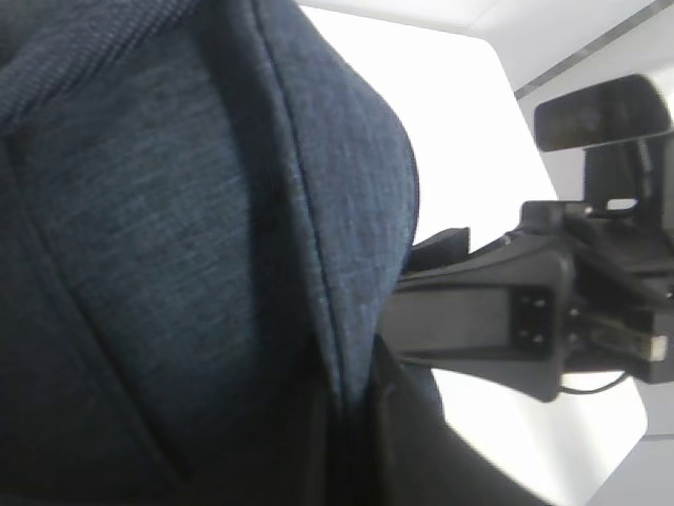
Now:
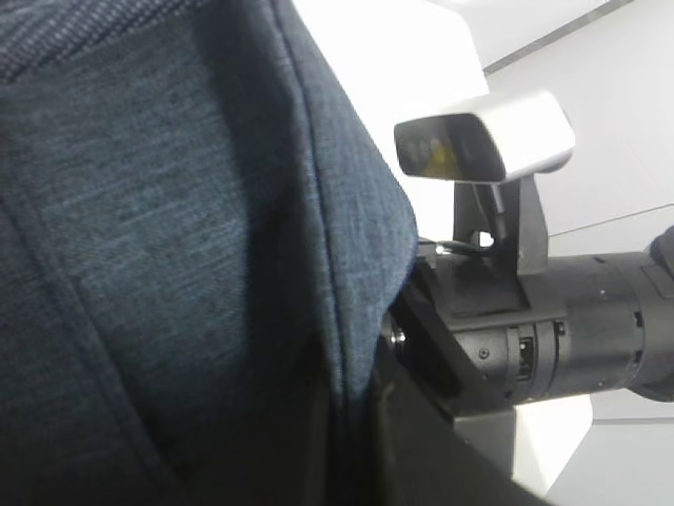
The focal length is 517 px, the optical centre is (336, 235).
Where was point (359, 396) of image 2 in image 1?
on the gripper
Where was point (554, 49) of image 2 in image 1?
[585, 58]
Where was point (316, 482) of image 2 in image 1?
on the gripper
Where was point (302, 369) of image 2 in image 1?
on the gripper
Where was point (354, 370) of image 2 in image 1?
moved
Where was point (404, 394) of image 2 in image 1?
on the gripper
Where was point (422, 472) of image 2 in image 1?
on the gripper
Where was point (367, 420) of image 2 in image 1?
on the gripper
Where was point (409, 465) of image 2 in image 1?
on the gripper
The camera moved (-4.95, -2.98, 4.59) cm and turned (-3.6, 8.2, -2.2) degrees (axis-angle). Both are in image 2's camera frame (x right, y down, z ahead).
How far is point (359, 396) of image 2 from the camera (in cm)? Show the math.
Same point in image 1: it moves with the camera, so can't triangulate
Depth ≈ 9.2 cm
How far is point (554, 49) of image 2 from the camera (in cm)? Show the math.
Same point in image 1: (585, 58)
Lens distortion: small
Corrected for the turn = (585, 58) rotated by (3.6, -8.2, 2.2) degrees = (510, 40)
Shift in x = 510 − 554 = -44 px
Pixels from centre = 510 − 336 = 174 px
Depth = (focal length × move right − pixels from centre × move ahead) / shift = (517 × (-4.95) − 174 × 4.59) / (-44) = (-2559.15 − 798.66) / (-44) = -3357.81 / (-44) = 76.3 cm
